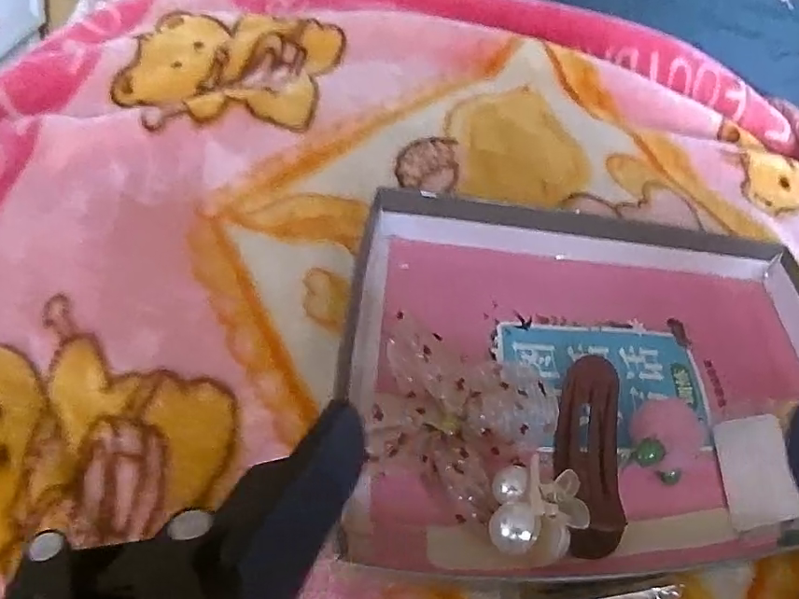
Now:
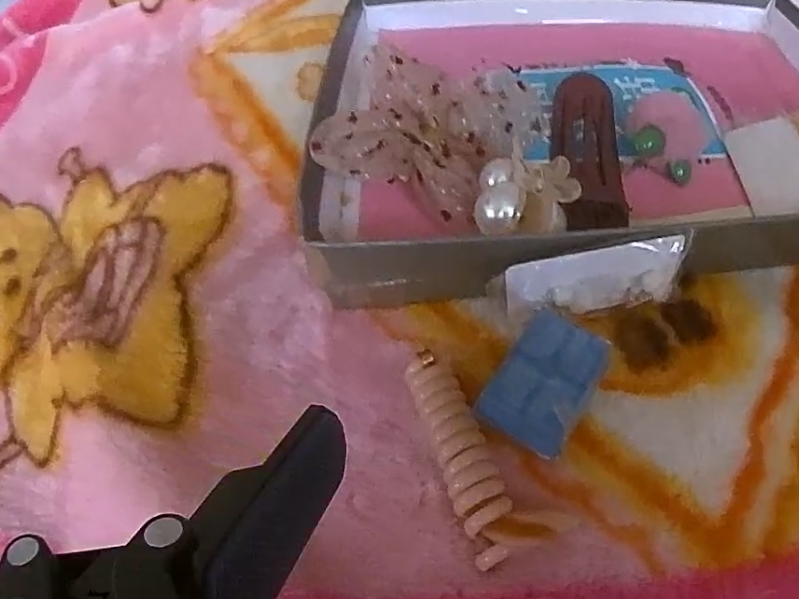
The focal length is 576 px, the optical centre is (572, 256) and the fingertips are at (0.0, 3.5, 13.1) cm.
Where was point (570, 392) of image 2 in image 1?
out of view
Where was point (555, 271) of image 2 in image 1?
out of view
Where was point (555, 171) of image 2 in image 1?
[565, 489]
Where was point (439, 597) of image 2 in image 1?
out of view
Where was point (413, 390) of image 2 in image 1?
out of view
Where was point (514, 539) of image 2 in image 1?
out of view
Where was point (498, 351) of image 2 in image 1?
out of view
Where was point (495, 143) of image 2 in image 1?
[510, 443]
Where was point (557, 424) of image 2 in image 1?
out of view
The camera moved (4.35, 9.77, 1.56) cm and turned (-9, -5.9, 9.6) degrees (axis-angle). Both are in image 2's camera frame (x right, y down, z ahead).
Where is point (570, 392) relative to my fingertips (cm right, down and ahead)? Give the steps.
In image 1: out of view, so can't triangulate
Depth ~ 18.0 cm
Right of the camera = (x - centre x) * depth / focal length = (570 - 572) * 18.0 / 576 = -0.1 cm
Down from the camera = (y - centre y) * depth / focal length = (392 - 256) * 18.0 / 576 = 4.2 cm
From the fingertips = (right, down, depth) - fingertips = (-0.1, 4.2, 18.0) - (0.0, 3.5, 13.1) = (-0.1, 0.7, 4.9) cm
Between the fingers? no
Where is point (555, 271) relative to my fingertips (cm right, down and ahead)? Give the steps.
In image 1: out of view, so can't triangulate
Depth ~ 19.4 cm
Right of the camera = (x - centre x) * depth / focal length = (555 - 572) * 19.4 / 576 = -0.6 cm
Down from the camera = (y - centre y) * depth / focal length = (271 - 256) * 19.4 / 576 = 0.5 cm
From the fingertips = (right, down, depth) - fingertips = (-0.6, 0.5, 19.4) - (0.0, 3.5, 13.1) = (-0.6, -3.0, 6.3) cm
Between the fingers? no
